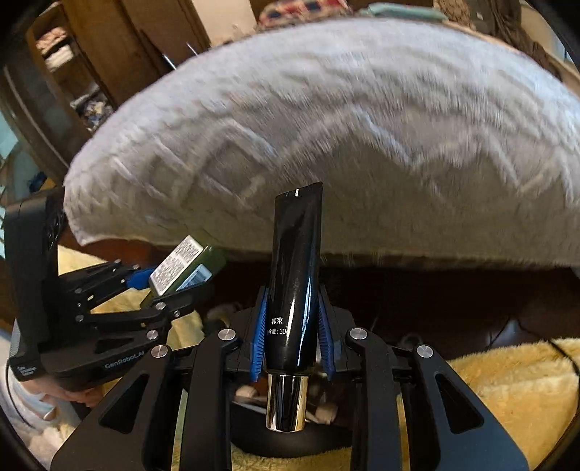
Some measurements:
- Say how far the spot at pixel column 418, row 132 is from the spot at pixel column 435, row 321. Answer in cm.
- Roughly 41.0 cm.
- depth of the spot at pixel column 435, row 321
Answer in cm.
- Roughly 36.6 cm.
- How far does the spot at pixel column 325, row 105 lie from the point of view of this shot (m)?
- Roughly 0.128 m.
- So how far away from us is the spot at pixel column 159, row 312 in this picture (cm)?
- Roughly 11.8 cm.
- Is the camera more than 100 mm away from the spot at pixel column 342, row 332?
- Nope.
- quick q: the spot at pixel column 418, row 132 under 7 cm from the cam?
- Nope.
